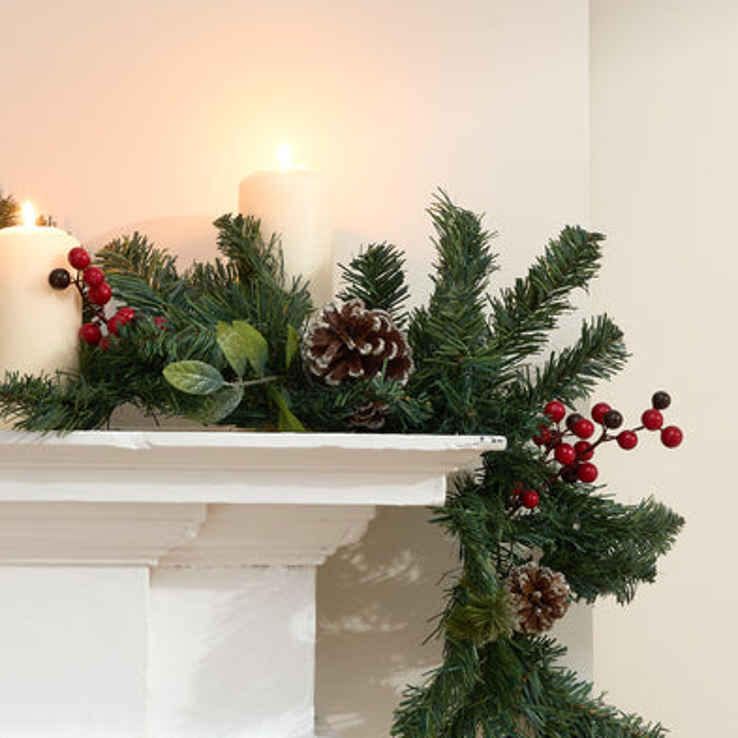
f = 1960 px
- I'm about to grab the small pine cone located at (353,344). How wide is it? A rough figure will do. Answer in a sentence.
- The width of the small pine cone located at (353,344) is 7 cm.
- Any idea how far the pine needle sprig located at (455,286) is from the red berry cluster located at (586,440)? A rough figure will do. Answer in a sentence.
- In the real scene, the pine needle sprig located at (455,286) and the red berry cluster located at (586,440) are separated by 16 cm, point to point.
